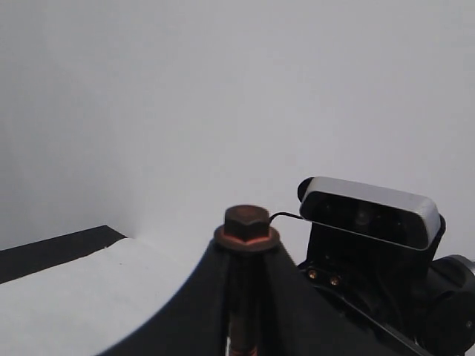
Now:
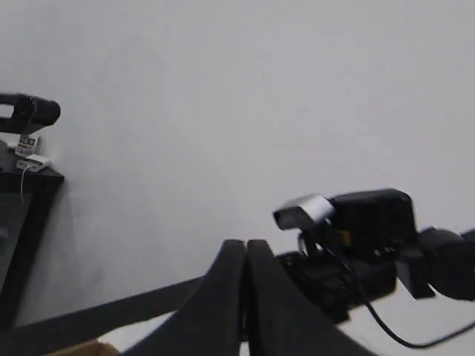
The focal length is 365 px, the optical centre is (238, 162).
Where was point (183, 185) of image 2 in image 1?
[48, 118]
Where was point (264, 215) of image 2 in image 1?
[145, 159]
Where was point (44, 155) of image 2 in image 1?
out of view
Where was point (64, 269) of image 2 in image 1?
out of view
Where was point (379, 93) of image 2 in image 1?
[279, 34]
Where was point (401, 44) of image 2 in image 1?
out of view
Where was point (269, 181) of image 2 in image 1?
[153, 121]
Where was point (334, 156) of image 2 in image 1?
[226, 100]
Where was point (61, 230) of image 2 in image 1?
out of view
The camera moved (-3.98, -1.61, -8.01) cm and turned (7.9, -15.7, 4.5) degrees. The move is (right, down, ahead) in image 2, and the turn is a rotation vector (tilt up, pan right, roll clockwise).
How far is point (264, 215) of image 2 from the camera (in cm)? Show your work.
In image 1: (145, 159)
Lens distortion: small
Without the rotation = (145, 159) rotated by (-7.9, 15.7, -4.5) degrees = (249, 212)
Shift in x = 249 − 264 = -15 px
Pixels from centre = 249 − 238 = 11 px
Depth = (focal length × move right − pixels from centre × move ahead) ÷ shift = (365 × (-3.98) − 11 × (-8.01)) ÷ (-15) = (-1452.7 − (-88.11)) ÷ (-15) = -1364.59 ÷ (-15) = 91.0 cm
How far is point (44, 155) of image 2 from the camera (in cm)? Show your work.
In image 1: out of view, so can't triangulate
Estimated depth ≈ 143.6 cm
